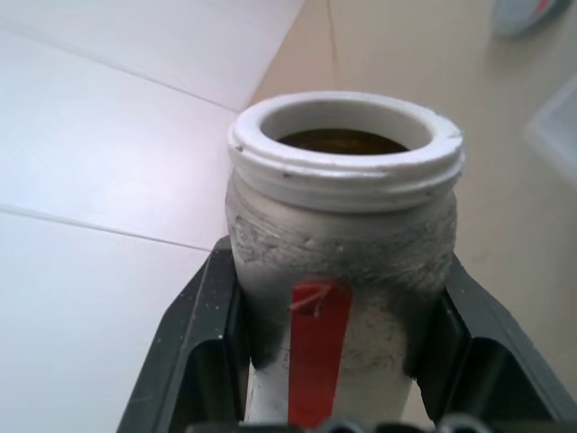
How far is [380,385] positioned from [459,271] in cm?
2.9

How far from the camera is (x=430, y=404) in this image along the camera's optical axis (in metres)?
0.072

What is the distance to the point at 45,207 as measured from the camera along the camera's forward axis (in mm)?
615

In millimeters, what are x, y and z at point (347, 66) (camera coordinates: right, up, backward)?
(72, 187, -435)

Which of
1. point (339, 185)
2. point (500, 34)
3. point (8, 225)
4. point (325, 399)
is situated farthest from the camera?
point (8, 225)

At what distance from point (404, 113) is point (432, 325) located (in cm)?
4.2

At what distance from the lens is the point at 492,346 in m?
0.060

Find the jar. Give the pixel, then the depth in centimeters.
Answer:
(343, 253), 5.6 centimeters

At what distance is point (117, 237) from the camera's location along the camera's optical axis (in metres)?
0.653

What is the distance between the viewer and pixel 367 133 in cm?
7.1

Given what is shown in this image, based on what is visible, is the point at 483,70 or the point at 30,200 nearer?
the point at 483,70

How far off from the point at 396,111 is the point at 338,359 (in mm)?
48

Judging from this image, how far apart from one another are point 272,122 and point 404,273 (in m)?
0.036

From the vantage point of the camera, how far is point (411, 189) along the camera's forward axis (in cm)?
5.3

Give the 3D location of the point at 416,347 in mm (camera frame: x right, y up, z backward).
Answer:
(25, -26, -71)

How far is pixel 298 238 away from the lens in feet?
0.185

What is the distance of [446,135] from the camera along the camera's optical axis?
61 mm
